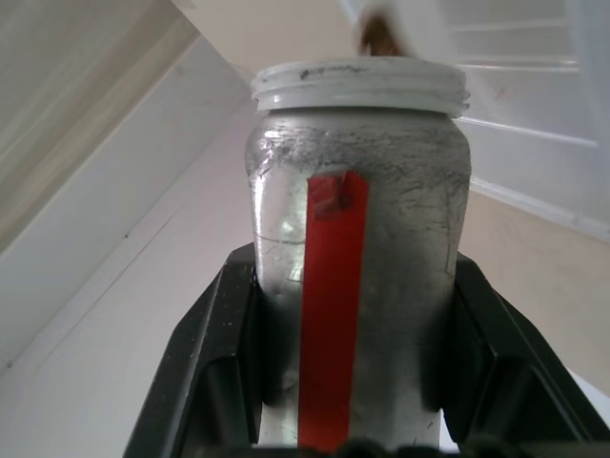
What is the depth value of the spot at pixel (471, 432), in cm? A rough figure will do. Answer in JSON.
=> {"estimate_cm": 6}
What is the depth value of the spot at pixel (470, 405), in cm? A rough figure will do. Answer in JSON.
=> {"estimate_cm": 6}
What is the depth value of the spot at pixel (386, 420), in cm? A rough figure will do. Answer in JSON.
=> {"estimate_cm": 7}
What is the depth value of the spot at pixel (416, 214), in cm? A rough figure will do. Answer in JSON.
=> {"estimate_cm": 6}
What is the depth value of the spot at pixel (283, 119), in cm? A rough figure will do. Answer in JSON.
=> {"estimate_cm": 6}
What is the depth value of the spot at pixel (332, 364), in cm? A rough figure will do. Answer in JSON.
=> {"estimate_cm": 6}
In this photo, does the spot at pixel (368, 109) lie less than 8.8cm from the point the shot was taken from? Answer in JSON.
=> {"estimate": true}
